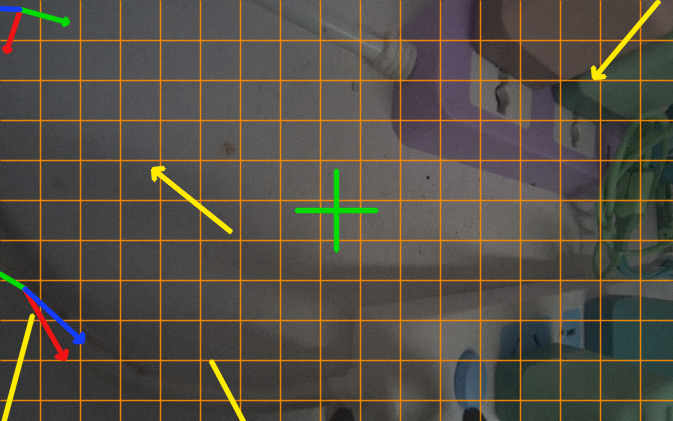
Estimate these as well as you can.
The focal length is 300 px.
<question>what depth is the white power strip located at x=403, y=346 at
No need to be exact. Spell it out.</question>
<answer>Nine centimetres.</answer>
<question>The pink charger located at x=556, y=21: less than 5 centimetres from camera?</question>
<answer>No.</answer>
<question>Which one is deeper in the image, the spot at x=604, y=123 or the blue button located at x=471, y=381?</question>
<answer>The spot at x=604, y=123.</answer>
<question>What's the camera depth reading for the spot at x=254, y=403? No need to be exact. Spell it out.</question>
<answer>Ten centimetres.</answer>
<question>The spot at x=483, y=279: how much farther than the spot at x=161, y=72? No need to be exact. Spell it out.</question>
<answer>Three centimetres.</answer>
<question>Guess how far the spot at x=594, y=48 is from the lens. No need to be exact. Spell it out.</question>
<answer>Nine centimetres.</answer>
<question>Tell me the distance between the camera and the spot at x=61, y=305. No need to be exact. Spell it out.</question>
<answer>Nine centimetres.</answer>
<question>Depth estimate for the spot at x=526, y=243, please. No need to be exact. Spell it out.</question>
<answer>Fifteen centimetres.</answer>
